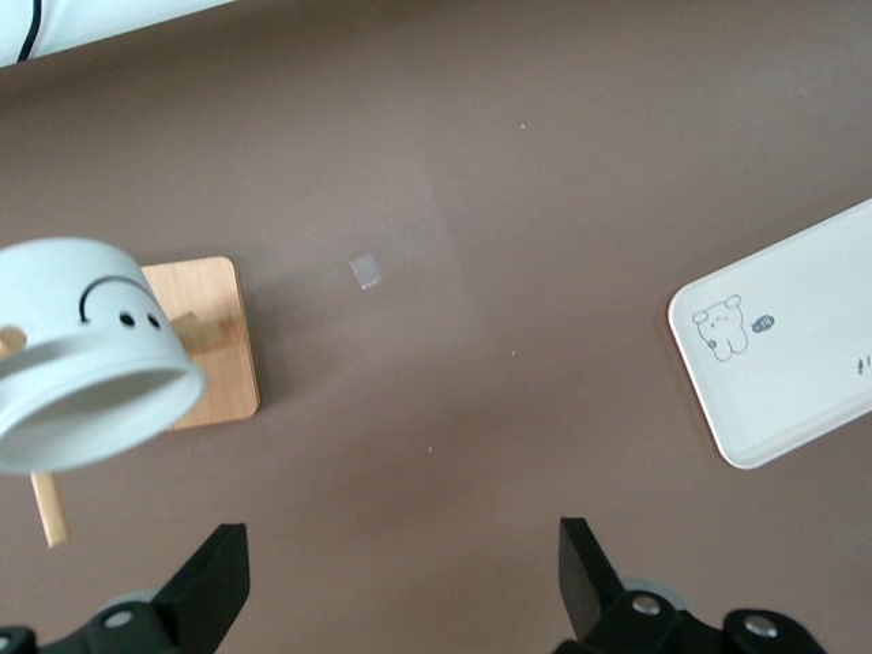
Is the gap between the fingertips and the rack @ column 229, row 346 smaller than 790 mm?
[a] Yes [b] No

a

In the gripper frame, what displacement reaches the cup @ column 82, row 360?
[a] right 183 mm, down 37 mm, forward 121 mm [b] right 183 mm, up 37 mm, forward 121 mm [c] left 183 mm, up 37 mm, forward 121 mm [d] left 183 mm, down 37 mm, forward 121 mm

c

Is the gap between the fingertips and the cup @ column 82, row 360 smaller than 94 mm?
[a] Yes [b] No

b

